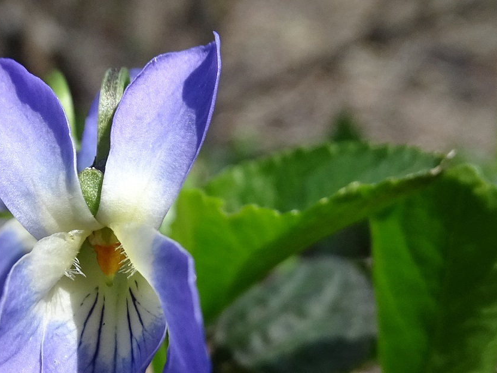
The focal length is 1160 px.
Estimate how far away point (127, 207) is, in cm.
5.7
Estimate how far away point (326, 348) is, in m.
0.080
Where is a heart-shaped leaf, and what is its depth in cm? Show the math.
Pixel: (286, 210)
Endpoints: (188, 250), (437, 154)
Size in pixels = √((437 − 188)² + (250 − 154)²) = 267 px
Actual size ≈ 1.6 cm
Distance = focal length × actual size ÷ size in pixels = 1160 × 1.6 ÷ 267 = 7.0 cm
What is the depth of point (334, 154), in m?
0.070
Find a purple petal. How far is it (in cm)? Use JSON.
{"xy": [100, 357], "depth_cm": 5.8}
